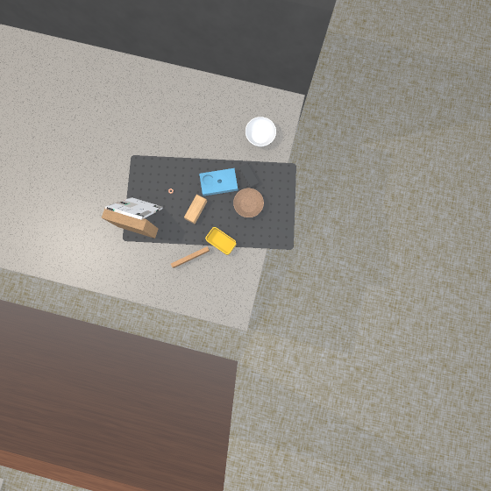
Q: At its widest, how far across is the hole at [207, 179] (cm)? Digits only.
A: 3.2
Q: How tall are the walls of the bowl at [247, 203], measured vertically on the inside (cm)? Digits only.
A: 2.0
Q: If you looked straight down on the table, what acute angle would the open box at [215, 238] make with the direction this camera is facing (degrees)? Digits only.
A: 56
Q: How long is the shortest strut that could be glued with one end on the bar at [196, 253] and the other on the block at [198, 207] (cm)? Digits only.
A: 8.0
